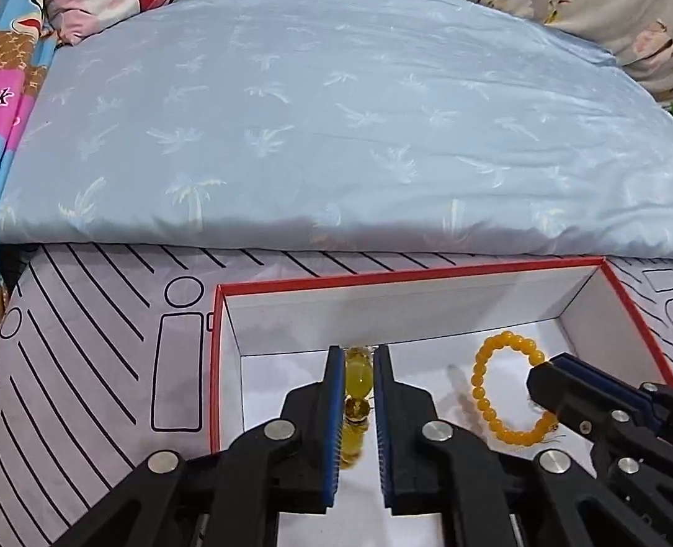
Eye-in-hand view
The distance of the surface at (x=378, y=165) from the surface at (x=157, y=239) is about 0.17 m.
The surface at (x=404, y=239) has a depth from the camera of 0.25 m.
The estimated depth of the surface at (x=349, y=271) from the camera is 0.26 m.
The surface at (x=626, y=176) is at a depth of 0.35 m.
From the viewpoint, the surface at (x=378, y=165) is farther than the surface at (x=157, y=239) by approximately 0.04 m.
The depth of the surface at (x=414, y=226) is 0.25 m.
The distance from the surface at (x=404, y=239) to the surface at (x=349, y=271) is 0.04 m.
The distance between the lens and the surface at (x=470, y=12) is 0.70 m.
